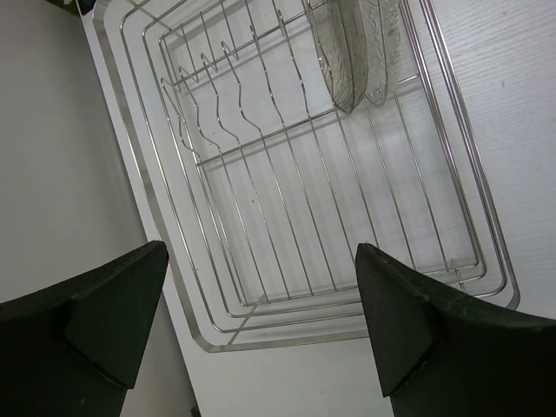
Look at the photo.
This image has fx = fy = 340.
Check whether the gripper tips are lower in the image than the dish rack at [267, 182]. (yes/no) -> Yes.
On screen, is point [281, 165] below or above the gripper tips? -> Above.
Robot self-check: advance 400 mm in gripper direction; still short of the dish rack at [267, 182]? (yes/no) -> No.
